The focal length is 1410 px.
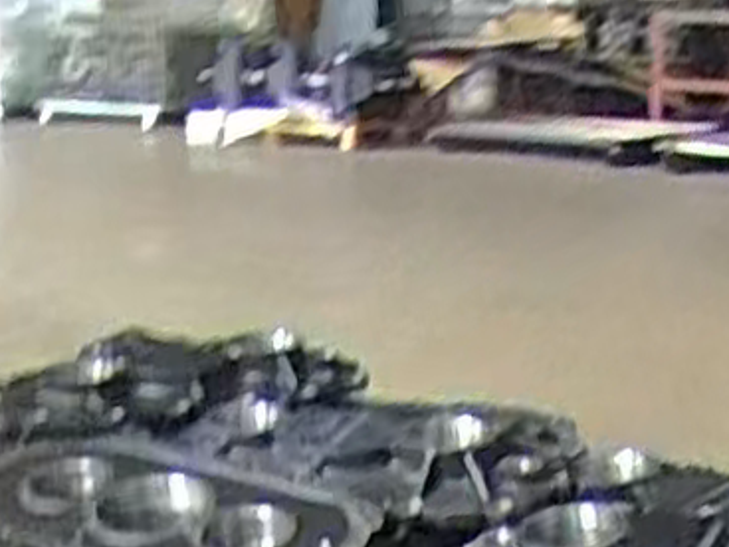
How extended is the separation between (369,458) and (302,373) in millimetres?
229

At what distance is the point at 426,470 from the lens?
1.27 metres

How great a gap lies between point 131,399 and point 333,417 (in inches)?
8.14

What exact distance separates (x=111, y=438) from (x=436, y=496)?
33.2cm

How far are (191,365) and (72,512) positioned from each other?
29.0 centimetres

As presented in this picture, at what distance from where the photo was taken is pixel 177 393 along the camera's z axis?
4.693 feet

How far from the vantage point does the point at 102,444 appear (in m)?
1.35

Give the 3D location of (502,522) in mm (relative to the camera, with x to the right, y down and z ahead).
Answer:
(114, 207, 1179)

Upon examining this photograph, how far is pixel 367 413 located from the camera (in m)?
1.41

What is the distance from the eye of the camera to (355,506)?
121.7 centimetres

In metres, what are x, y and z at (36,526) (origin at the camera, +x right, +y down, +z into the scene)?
(-0.290, 0.224, 1.225)

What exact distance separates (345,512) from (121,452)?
253mm

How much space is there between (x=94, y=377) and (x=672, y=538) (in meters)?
0.63

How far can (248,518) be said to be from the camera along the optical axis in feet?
3.92

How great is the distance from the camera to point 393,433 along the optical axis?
1.35 metres

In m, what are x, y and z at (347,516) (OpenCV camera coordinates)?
(-0.014, 0.206, 1.192)

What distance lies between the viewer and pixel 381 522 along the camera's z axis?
120.6 centimetres

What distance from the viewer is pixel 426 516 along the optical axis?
4.017ft
